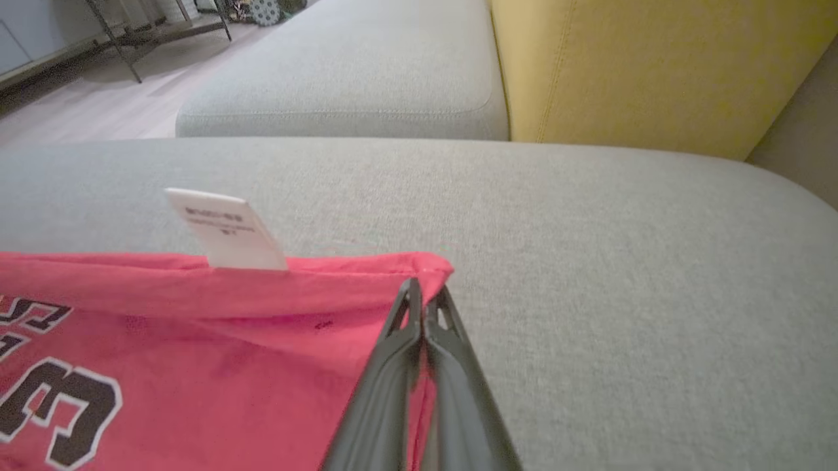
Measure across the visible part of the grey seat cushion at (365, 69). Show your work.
True size: about 49.9 cm
Edges: (222, 69), (499, 69)
Size in the image = 499 - 222 = 277 px
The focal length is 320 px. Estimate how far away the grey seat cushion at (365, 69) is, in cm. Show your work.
Depth = focal length * true size / size in the image = 320 * 49.9 / 277 = 57.6 cm
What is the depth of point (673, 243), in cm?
21.9
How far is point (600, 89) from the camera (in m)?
0.372
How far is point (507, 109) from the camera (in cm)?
53.5
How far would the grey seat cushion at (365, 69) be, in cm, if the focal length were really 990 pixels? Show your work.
Depth = focal length * true size / size in the image = 990 * 49.9 / 277 = 178.3 cm
